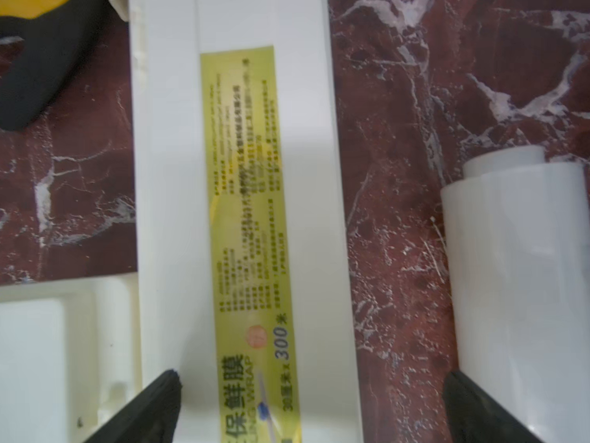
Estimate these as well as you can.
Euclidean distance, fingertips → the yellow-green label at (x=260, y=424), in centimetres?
2.3 centimetres

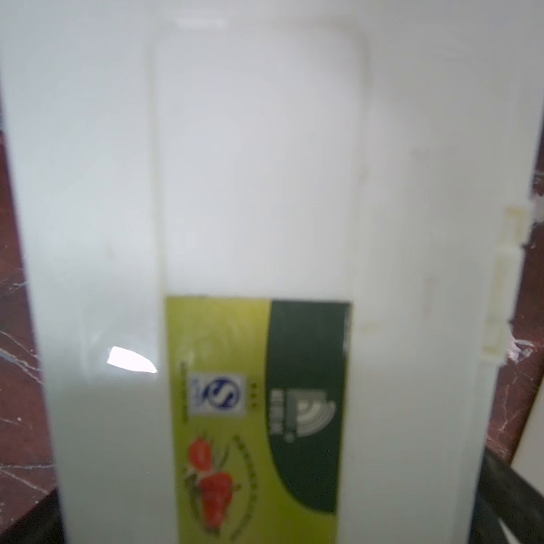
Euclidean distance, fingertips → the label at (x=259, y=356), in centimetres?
5.6 centimetres

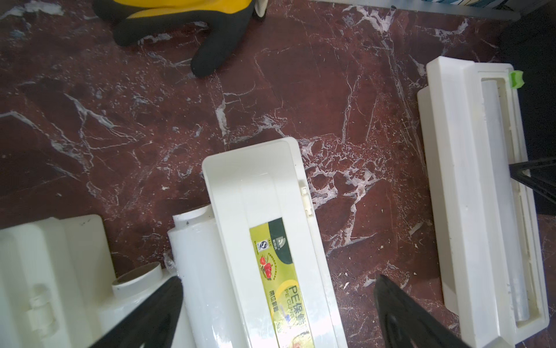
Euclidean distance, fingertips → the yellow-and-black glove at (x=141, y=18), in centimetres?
27.9 centimetres

